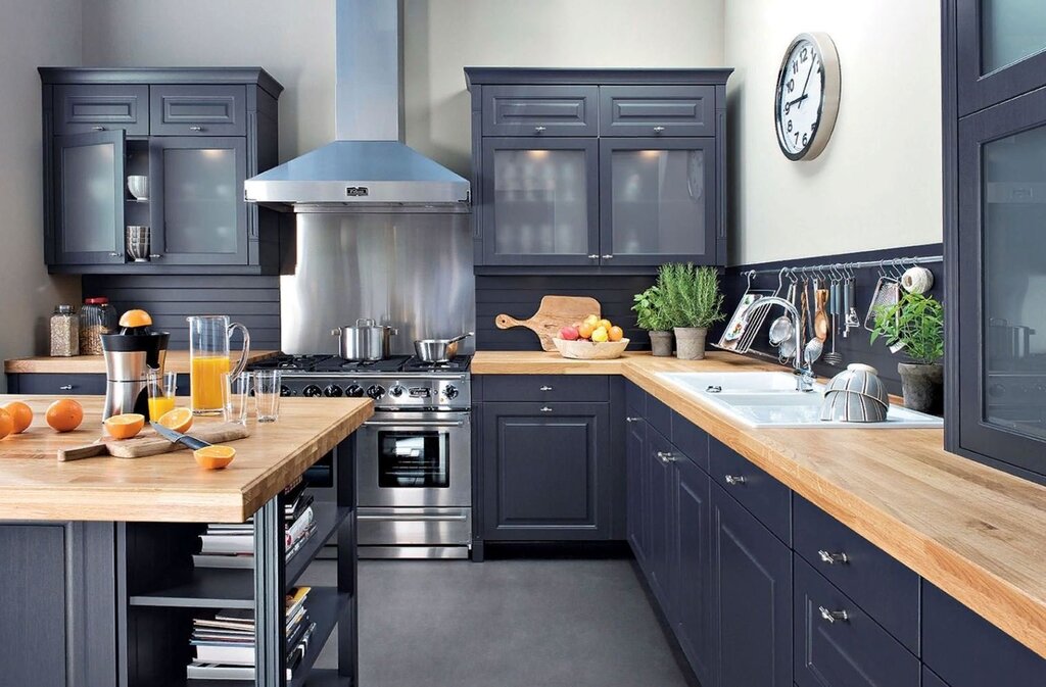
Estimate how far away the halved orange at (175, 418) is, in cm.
173.9
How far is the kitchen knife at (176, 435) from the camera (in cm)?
161.4
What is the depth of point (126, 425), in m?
1.690
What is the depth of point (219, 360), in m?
1.983
